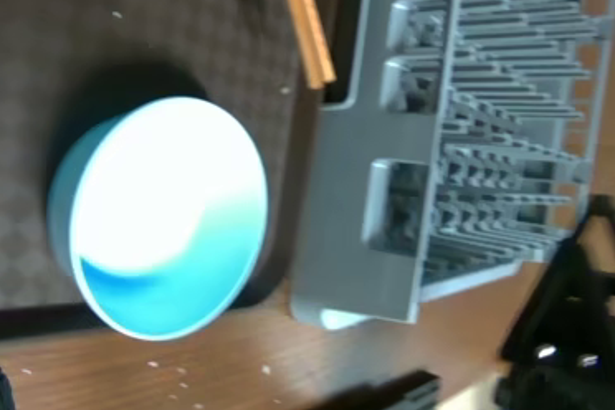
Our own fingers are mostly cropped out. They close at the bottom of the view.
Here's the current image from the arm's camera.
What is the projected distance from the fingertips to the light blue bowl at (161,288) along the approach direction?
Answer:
180 mm.
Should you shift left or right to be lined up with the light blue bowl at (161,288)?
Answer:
Easy: left.
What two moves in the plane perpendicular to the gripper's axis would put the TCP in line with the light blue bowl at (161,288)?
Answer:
Go 56 mm left and 103 mm down.
